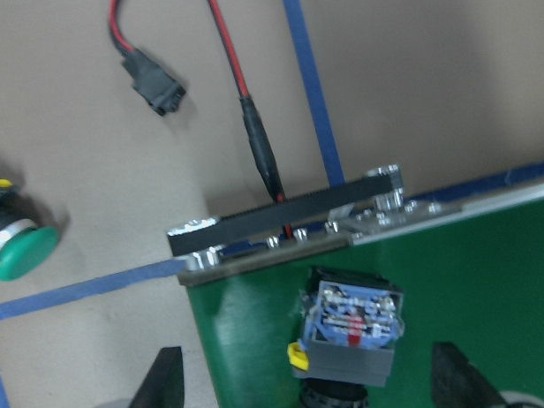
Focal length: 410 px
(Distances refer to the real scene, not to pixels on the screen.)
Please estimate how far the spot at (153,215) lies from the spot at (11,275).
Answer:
My estimate is 82 mm.
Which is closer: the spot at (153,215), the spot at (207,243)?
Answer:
The spot at (207,243) sits closer.
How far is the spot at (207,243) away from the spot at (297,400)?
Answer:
That's roughly 84 mm.
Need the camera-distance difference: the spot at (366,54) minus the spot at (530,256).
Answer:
About 60 mm.
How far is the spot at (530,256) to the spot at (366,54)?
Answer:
Best guess: 144 mm.
